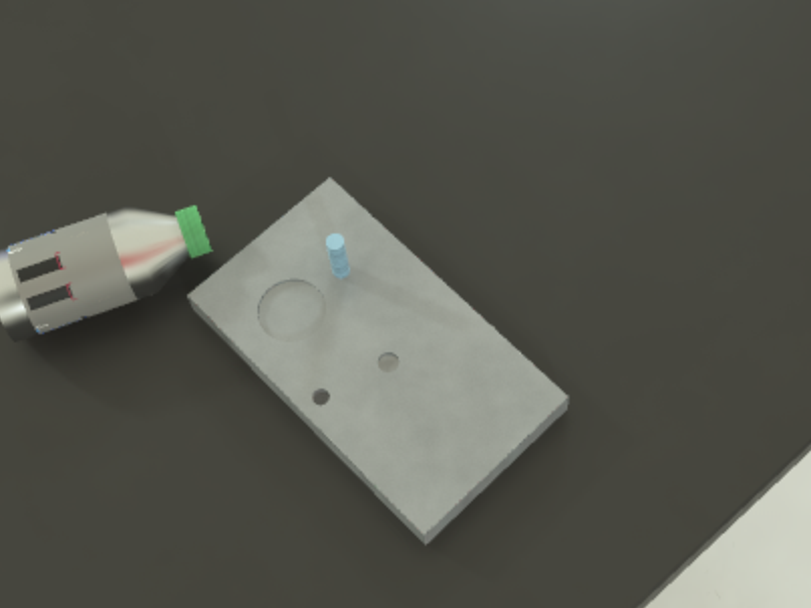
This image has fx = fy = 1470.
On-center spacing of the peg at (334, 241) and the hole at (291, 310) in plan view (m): 0.039
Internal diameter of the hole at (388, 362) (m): 0.013
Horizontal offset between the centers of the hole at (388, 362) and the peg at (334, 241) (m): 0.067
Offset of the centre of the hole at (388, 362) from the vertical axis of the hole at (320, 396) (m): 0.044
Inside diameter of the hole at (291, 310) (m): 0.041
